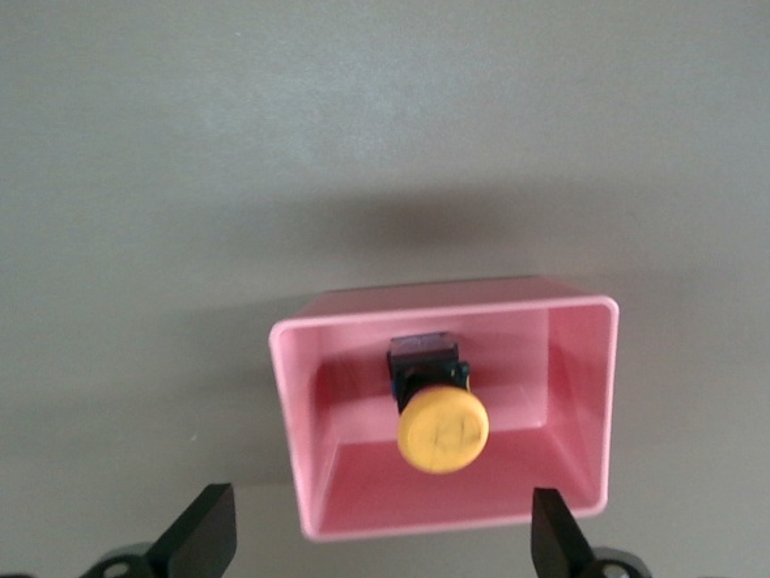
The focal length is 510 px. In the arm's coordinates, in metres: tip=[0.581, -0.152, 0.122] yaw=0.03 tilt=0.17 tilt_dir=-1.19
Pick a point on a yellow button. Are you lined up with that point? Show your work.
Yellow button: pixel (442, 426)
Where the gripper would land: (387, 387)
Offset right in the image ≈ 0.022 m
Offset up in the image ≈ 0.001 m
Image right, in the arm's axes = (cos(yaw), sin(yaw)) = (cos(0.03), sin(0.03)) = (1.000, 0.030)
Image up, in the arm's axes = (-sin(yaw), cos(yaw)) = (-0.030, 1.000)
Move = offset right · image right + offset up · image up = 0.022 · (1.000, 0.030) + 0.001 · (-0.030, 1.000) = (0.022, 0.002) m
Goal = tip + move = (0.581, -0.152) + (0.022, 0.002) = (0.603, -0.150) m
Distance to move = √(0.022² + 0.002²) = 0.022 m
Lined up (within 0.02 m)? 0.022 ≥ 0.02, so no
